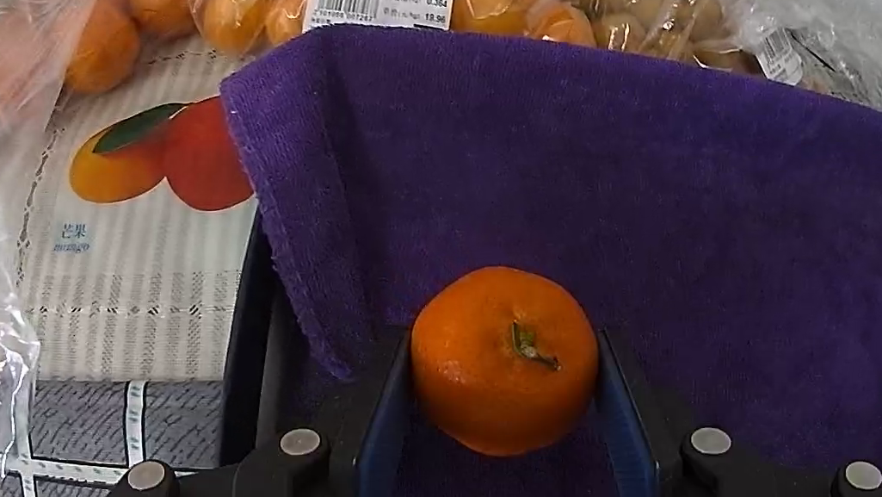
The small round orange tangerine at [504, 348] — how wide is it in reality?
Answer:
3.8cm.
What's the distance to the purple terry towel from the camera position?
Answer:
18.3cm.
